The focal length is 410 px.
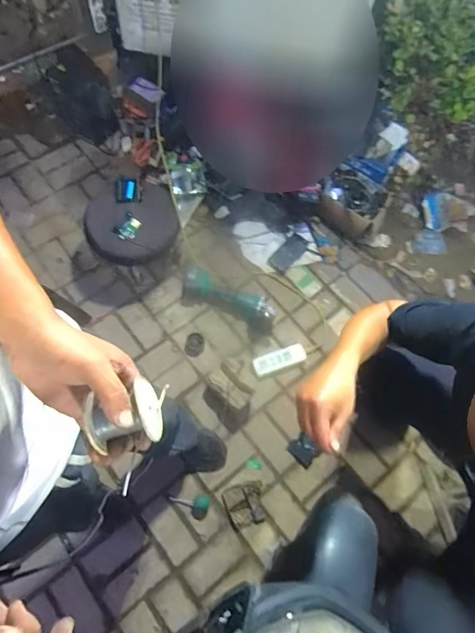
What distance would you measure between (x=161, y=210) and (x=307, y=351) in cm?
68.7

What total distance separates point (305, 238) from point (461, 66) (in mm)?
749

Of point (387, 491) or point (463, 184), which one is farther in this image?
point (463, 184)

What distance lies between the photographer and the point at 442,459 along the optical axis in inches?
52.46

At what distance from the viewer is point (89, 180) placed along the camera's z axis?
162.9cm

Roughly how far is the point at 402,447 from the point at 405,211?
0.963 meters

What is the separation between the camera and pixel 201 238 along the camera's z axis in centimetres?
158.9

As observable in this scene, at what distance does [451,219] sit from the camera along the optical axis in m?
1.721

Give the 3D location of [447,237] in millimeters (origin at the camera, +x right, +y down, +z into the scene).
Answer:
(836, -316, 1694)

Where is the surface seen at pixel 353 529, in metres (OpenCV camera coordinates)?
(0.236, 0.434, 0.855)

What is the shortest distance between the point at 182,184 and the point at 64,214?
46.9 centimetres

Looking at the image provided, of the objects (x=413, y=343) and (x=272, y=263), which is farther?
(x=272, y=263)

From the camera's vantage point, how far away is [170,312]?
1449 millimetres

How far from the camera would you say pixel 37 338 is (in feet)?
1.077

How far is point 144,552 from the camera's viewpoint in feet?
3.748

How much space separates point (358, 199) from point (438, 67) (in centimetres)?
49.1

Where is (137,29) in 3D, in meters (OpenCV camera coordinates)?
(-0.348, -0.994, 1.422)

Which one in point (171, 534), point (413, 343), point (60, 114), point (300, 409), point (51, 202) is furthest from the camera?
point (60, 114)

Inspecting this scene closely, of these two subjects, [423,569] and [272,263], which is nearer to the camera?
[423,569]

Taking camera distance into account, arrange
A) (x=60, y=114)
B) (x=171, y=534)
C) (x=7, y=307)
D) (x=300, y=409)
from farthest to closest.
(x=60, y=114) → (x=171, y=534) → (x=300, y=409) → (x=7, y=307)

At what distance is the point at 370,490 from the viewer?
4.130ft

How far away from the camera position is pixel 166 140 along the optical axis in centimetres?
169.5

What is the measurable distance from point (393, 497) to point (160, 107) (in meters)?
1.665
